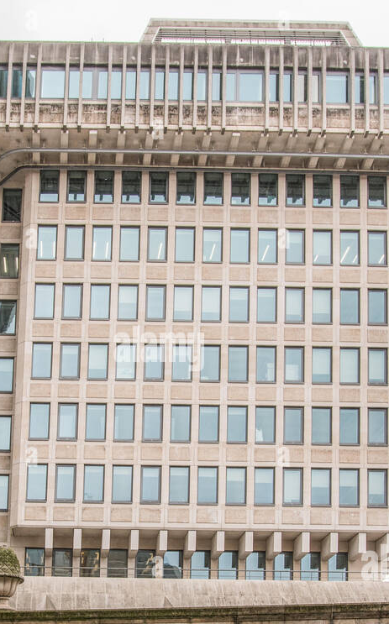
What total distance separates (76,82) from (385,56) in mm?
14299

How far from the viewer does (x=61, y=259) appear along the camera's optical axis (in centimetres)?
6144

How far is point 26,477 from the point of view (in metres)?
58.3

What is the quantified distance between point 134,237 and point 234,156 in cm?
595

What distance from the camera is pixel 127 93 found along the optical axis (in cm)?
6139

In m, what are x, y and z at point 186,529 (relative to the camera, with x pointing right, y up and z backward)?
(-0.33, -9.55, -57.78)

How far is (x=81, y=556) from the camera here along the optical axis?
58.7 m

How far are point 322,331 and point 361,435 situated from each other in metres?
5.10

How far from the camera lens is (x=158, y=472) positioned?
5848 centimetres

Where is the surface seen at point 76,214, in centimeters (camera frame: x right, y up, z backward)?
(-549, 454, -6205)

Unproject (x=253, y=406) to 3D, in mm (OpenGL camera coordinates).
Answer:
(2641, -4260, -59415)

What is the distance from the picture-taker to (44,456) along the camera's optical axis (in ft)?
193

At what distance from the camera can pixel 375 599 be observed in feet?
126

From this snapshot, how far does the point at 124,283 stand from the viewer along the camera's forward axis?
2402 inches

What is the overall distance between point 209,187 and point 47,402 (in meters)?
12.7

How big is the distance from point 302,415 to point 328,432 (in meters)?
1.44

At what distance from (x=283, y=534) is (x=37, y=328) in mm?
14522

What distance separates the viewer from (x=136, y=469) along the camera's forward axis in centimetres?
5843
